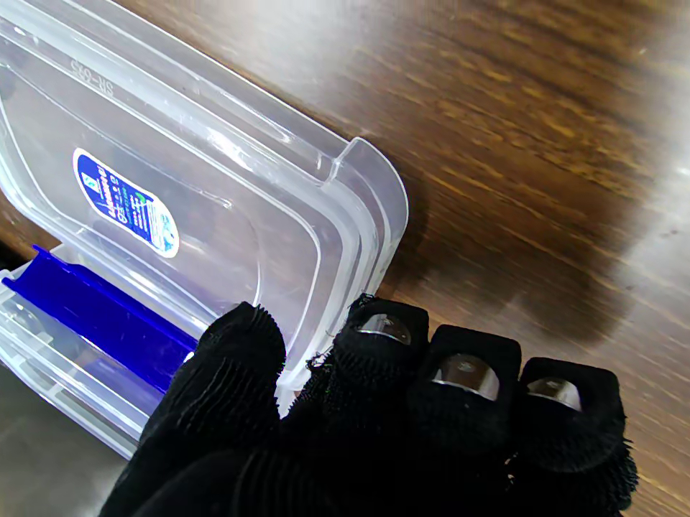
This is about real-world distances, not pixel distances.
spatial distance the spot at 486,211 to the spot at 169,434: 91 mm
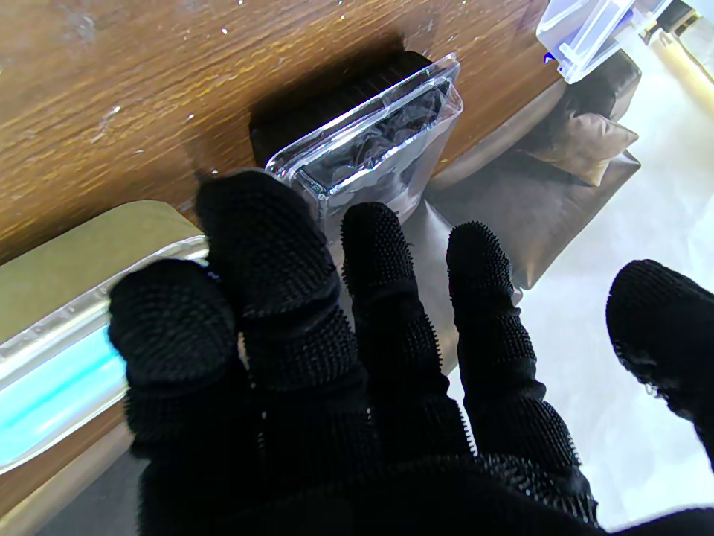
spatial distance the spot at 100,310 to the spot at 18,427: 81 mm
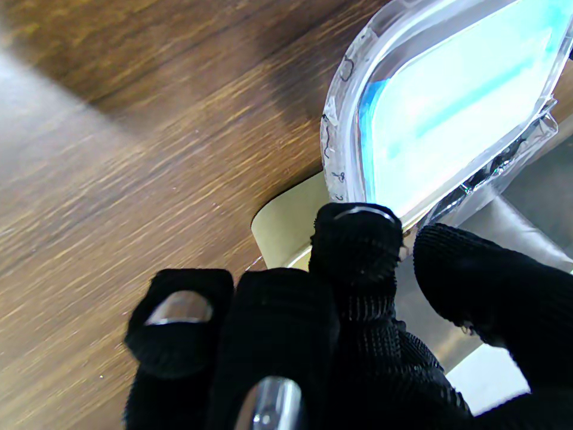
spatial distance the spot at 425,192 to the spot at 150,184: 129 mm
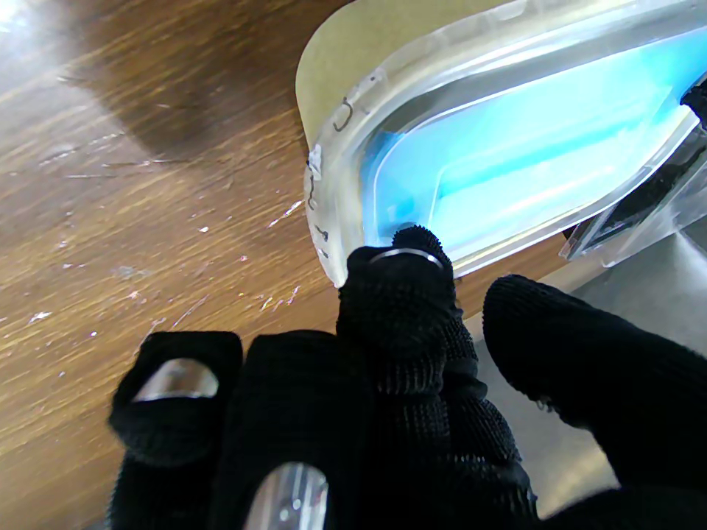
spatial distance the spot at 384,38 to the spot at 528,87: 41 mm
